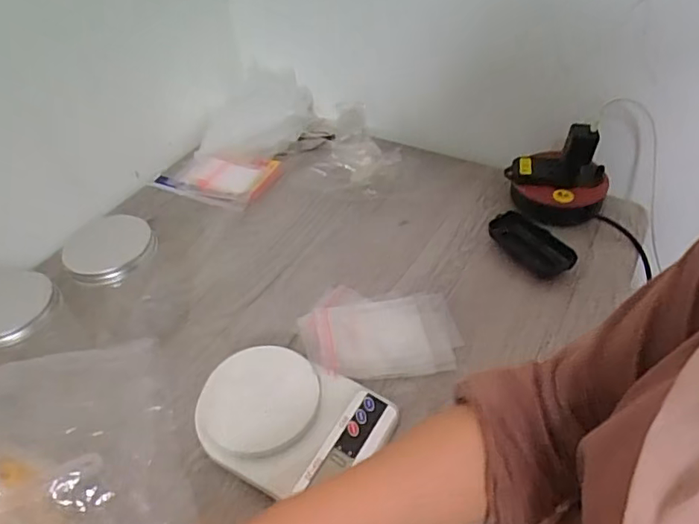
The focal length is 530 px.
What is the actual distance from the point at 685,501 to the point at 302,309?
467mm

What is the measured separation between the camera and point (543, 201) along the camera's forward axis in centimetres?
67.5

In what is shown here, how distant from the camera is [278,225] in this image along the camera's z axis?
2.370 ft

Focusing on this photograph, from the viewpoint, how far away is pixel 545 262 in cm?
63.3

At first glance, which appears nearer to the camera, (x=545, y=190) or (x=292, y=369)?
(x=292, y=369)

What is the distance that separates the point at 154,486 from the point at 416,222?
0.436 metres

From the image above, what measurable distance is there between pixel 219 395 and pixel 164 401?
0.078m

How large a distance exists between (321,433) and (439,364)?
144 mm

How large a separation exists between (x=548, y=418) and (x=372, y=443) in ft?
0.734

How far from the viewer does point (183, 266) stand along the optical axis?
2.270 feet

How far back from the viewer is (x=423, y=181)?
76.3cm

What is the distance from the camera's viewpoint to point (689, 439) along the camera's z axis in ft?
0.630

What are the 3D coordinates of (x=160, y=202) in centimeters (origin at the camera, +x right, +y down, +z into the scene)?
(-28.5, -9.0, 79.8)

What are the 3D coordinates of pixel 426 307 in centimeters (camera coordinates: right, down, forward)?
(8.9, 5.2, 60.8)

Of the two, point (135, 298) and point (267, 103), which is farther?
point (267, 103)

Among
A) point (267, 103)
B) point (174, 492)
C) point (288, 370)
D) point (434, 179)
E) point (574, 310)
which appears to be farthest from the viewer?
point (267, 103)

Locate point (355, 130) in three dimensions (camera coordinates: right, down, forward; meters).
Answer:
(0.009, -0.206, 0.831)

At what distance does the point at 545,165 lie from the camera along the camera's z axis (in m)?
0.691

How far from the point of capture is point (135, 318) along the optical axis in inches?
24.93

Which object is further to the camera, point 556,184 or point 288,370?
point 556,184

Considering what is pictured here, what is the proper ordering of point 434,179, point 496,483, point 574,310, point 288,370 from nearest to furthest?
point 496,483, point 288,370, point 574,310, point 434,179

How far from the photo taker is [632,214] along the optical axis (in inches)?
26.86

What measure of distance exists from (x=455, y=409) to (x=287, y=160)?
54.1cm
